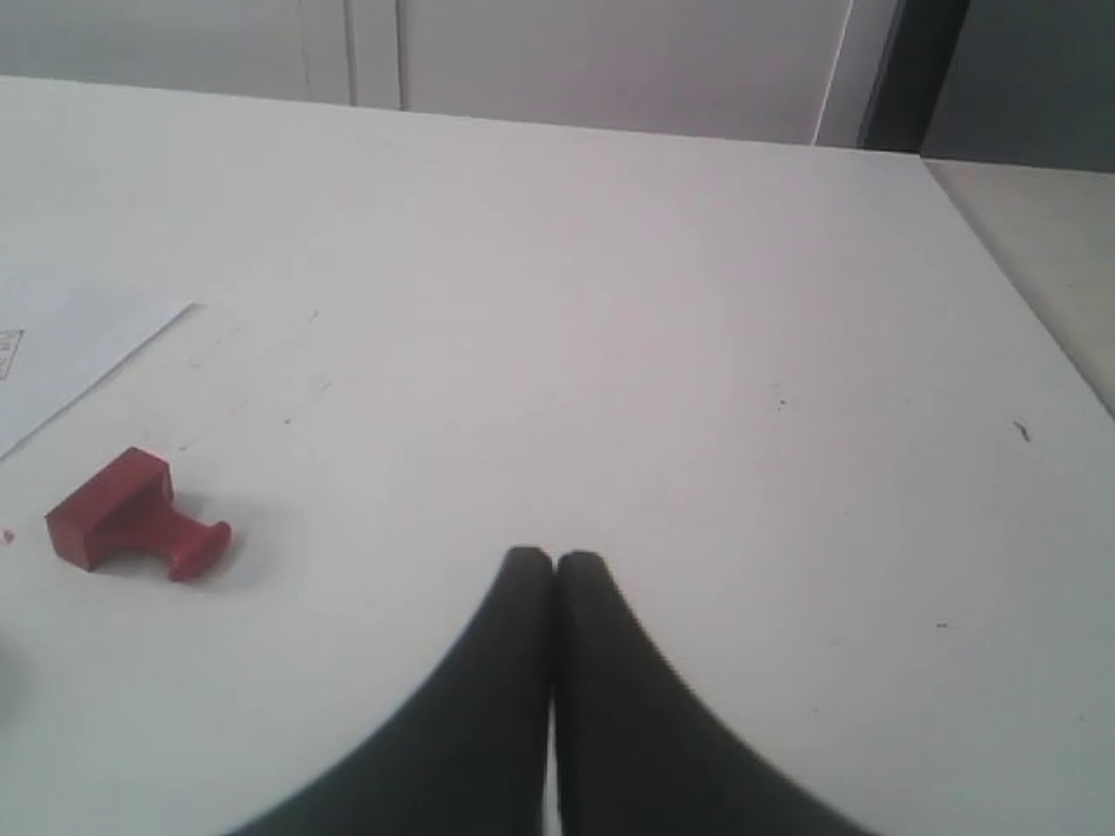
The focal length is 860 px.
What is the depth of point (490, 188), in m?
0.595
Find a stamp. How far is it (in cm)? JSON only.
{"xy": [131, 518], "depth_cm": 32.5}
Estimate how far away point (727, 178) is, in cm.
62.3
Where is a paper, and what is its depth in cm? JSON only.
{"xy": [70, 359], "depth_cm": 42.6}
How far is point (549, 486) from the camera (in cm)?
36.1
